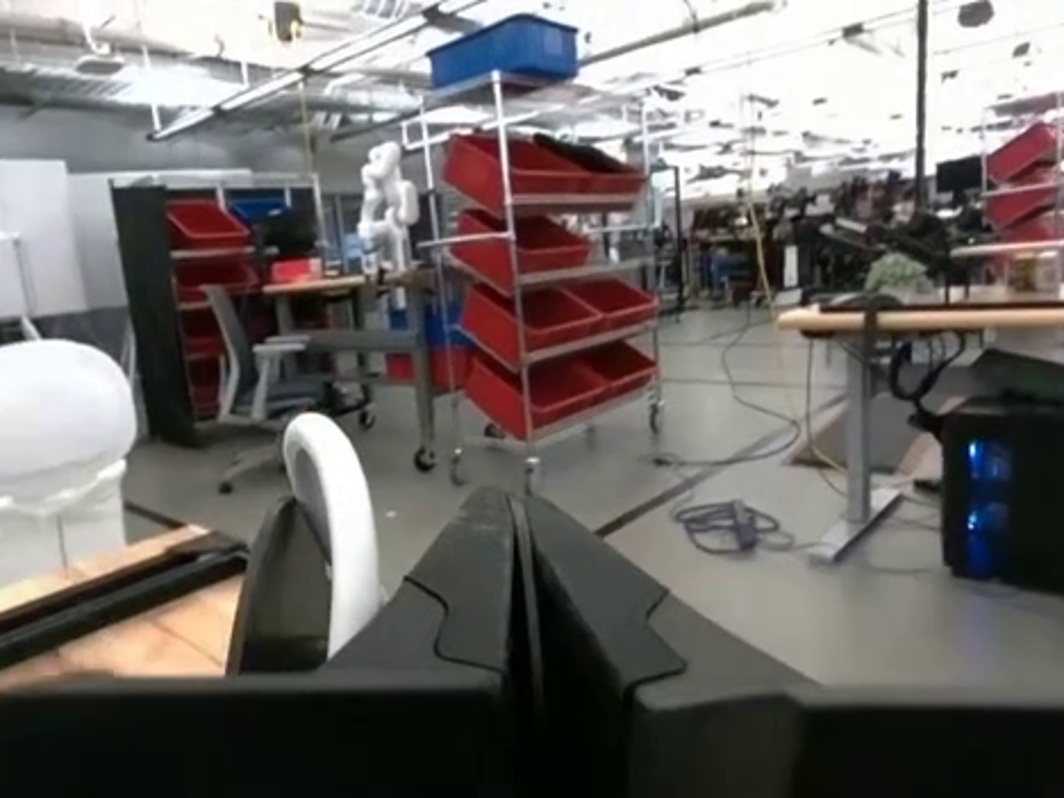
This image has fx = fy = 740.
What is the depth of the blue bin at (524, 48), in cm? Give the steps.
True span ~ 61.9 cm
Opposite edges: (428, 54), (576, 45)
Span in the image = sqrt((576 - 428)**2 + (54 - 45)**2) = 148 px
Depth = focal length * true span / span in the image = 740 * 61.9 / 148 = 309.5 cm
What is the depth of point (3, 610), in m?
0.636
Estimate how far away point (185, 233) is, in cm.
440.3
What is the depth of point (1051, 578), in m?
1.921
